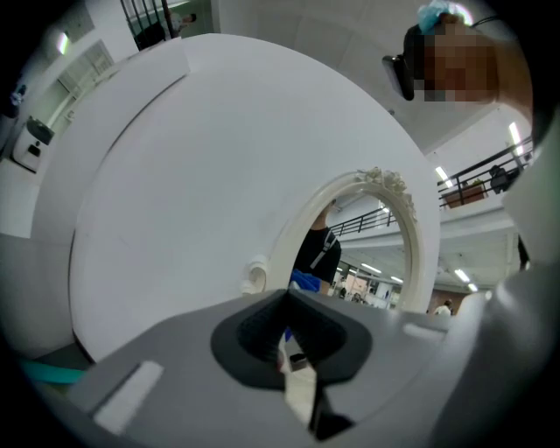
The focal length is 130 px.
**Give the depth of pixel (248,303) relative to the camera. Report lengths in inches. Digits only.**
3.1

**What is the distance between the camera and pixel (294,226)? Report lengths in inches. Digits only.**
11.7

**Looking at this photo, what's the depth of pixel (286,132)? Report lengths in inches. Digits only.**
14.9

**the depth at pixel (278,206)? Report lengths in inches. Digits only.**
12.9

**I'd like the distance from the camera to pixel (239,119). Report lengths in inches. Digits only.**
14.7

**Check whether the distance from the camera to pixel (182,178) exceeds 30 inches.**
No.

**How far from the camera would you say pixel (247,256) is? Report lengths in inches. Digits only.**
11.8

